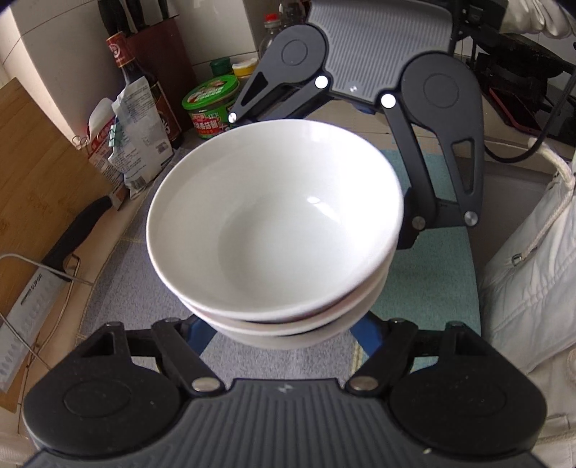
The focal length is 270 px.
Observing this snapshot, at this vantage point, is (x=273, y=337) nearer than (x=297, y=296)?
Yes

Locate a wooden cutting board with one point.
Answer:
[36, 187]

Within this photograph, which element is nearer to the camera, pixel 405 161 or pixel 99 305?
pixel 405 161

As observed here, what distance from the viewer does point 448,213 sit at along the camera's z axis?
4.38 inches

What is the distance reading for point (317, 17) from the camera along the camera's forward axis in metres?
0.110

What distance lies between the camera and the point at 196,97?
1.265ft

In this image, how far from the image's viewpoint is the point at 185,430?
0.043 meters

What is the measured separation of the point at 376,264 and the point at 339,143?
2.74 inches

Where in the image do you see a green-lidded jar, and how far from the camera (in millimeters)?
(211, 108), 373 millimeters

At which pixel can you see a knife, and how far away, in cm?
[54,266], 22.8 cm

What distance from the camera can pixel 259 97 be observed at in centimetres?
14.8

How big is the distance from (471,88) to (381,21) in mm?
55

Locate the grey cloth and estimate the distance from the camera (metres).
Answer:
(119, 288), 0.281 metres

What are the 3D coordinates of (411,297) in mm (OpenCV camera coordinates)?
(114, 50, 219)

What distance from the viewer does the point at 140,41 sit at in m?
0.304

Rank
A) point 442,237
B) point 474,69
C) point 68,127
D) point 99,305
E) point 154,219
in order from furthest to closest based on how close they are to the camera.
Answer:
point 474,69 → point 68,127 → point 99,305 → point 442,237 → point 154,219

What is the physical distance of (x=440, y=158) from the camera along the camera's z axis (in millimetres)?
309

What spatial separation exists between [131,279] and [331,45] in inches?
12.22

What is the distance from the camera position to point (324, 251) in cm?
13.4

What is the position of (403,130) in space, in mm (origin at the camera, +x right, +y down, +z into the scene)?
(56, -52, 110)

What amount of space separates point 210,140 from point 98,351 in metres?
0.110

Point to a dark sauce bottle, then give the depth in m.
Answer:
(165, 110), 0.381 m
